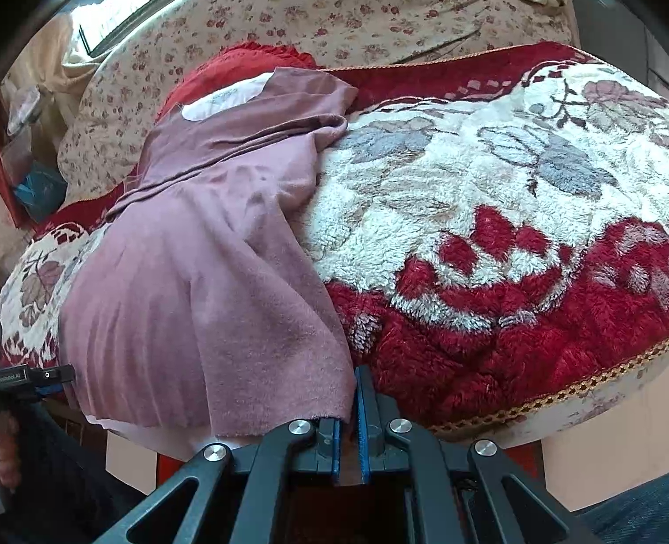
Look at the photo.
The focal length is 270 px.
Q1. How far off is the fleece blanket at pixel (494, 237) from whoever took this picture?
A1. 13.8 centimetres

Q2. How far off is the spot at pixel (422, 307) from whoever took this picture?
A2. 12.7 centimetres

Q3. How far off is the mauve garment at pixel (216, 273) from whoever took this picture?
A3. 15.2 centimetres

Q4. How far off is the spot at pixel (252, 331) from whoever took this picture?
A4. 12.7 centimetres

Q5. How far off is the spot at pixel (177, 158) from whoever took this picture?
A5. 35.5 centimetres

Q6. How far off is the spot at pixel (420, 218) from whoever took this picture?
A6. 15.3 centimetres

